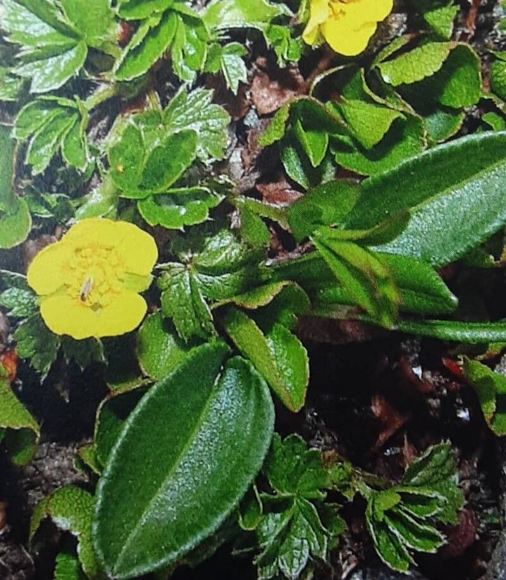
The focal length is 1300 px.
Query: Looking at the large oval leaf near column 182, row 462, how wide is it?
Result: 1.3 cm.
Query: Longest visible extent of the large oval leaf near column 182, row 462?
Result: 2.4 cm.
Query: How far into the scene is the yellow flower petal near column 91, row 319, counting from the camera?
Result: 12.1 cm.
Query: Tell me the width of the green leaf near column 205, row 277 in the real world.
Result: 1.0 cm.
